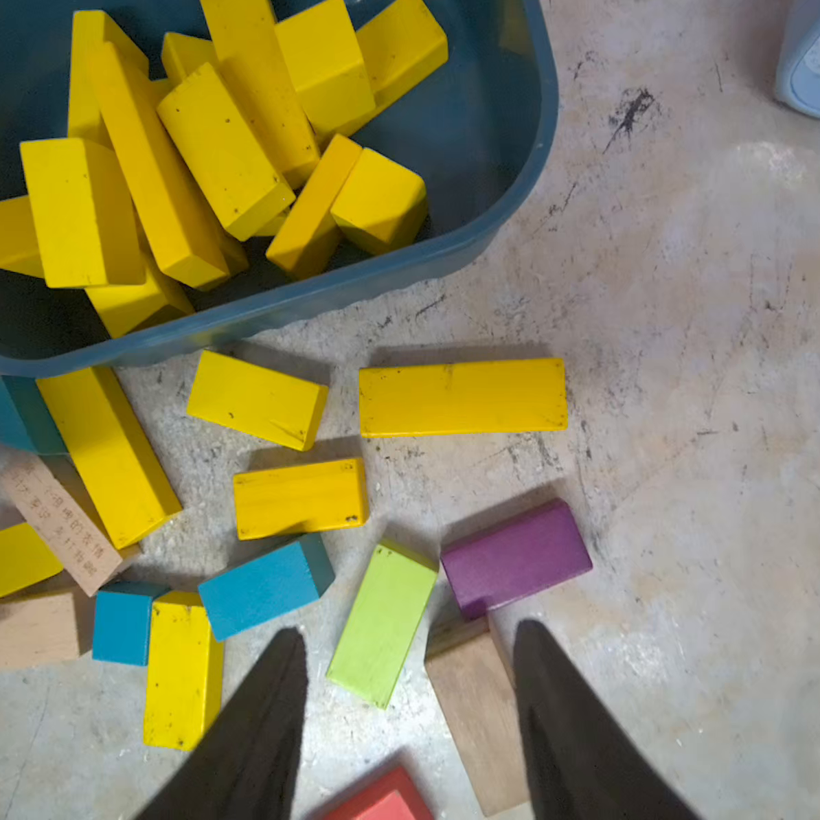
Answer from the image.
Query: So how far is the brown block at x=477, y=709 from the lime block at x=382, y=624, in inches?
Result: Approx. 1.9 inches.
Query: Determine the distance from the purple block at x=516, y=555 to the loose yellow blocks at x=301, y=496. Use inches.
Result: Approx. 3.8 inches.
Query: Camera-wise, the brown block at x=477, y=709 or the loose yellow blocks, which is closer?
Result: The brown block.
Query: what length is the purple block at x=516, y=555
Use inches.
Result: Approx. 2.3 inches.
